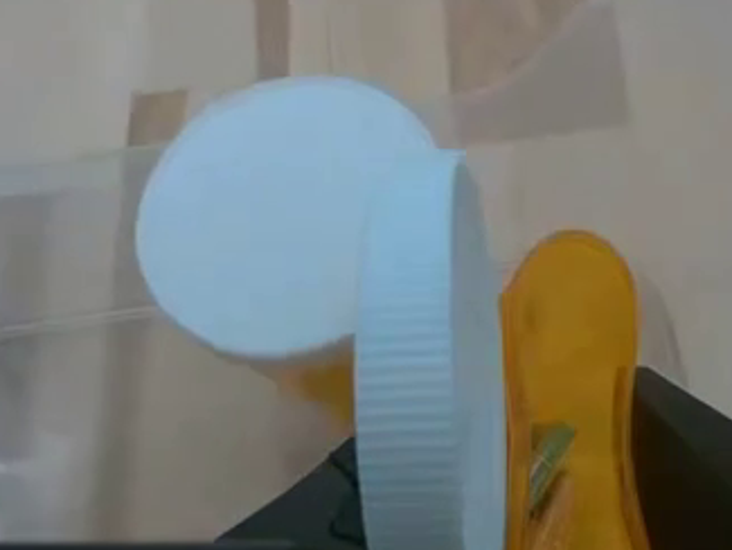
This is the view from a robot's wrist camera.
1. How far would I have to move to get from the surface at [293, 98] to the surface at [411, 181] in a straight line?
Estimated: 4.9 centimetres.
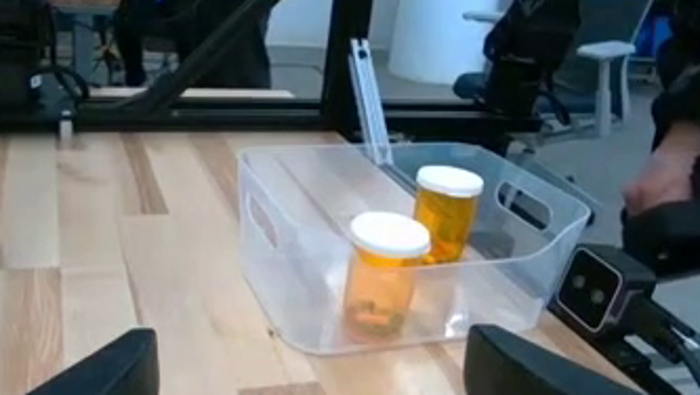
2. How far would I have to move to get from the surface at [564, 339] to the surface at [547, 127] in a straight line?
Estimated: 58.8 centimetres.
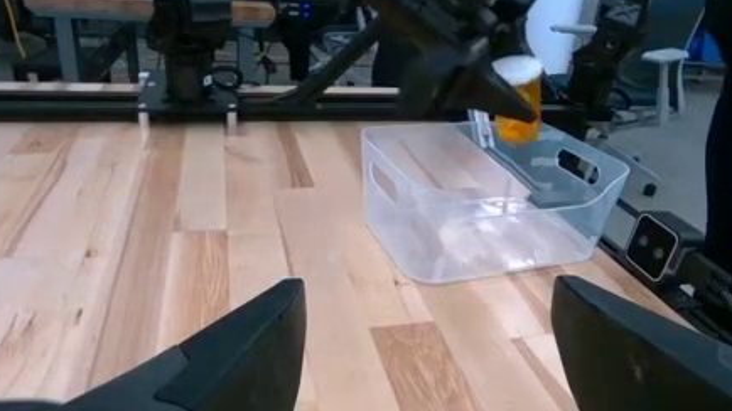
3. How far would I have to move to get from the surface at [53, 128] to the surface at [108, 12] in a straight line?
Estimated: 131.5 centimetres.
